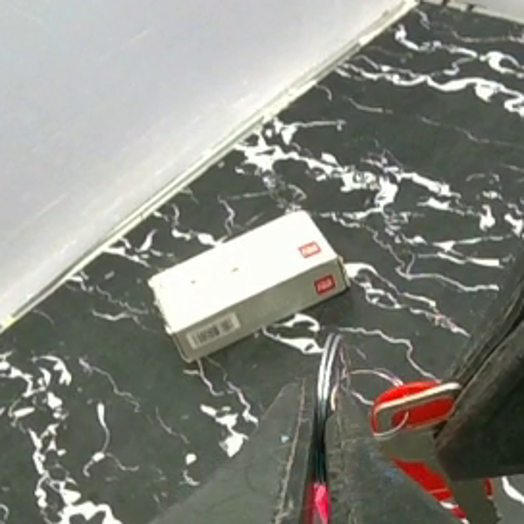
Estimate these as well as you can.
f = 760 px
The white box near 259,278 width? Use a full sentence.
The white box near 259,278 is approximately 6 cm in width.
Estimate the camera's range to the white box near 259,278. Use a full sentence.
Looking through the camera, the white box near 259,278 is about 46 cm away.
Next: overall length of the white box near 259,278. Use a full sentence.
Measured along its longest side, the white box near 259,278 is about 11 cm.
